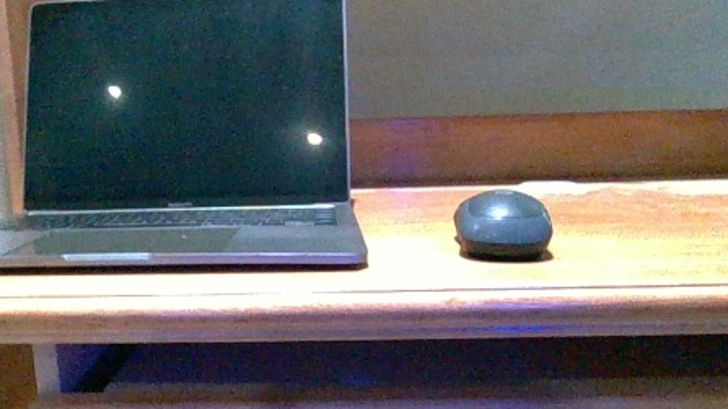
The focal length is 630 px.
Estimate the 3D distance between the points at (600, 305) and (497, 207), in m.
0.100
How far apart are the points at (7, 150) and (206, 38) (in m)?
0.241
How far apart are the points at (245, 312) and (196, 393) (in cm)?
5.6
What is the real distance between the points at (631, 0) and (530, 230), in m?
0.445
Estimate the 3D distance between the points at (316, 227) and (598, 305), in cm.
21.2
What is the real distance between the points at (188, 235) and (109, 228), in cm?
7.7
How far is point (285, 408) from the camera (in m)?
0.354
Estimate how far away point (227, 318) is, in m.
0.339
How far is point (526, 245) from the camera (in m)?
0.405
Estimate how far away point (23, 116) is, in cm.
61.7
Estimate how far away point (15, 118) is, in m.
0.623
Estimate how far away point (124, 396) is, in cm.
37.3
